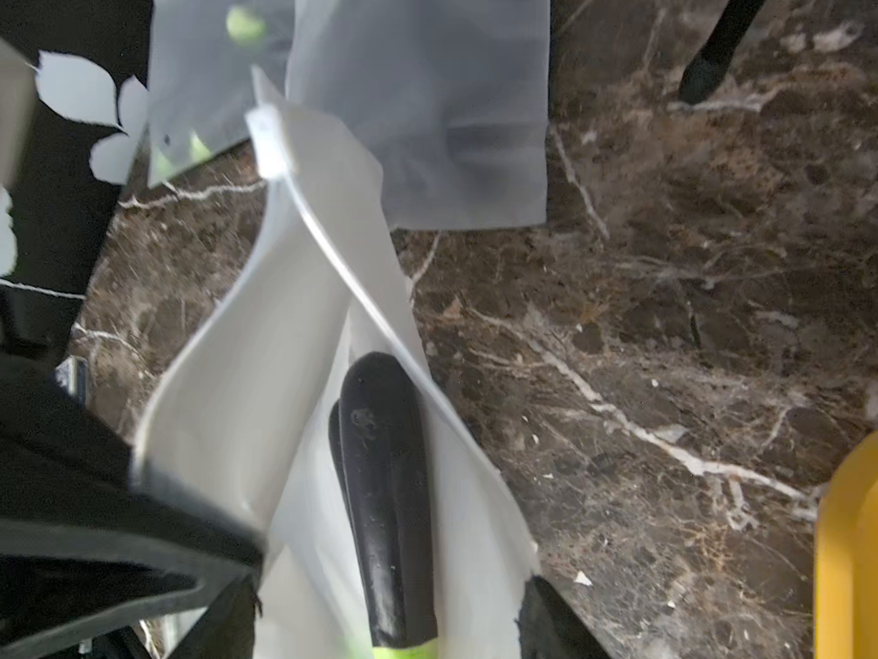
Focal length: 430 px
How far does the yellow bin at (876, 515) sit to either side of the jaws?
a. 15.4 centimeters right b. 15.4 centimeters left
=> a
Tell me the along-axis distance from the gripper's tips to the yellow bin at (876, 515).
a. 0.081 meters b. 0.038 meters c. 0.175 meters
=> b
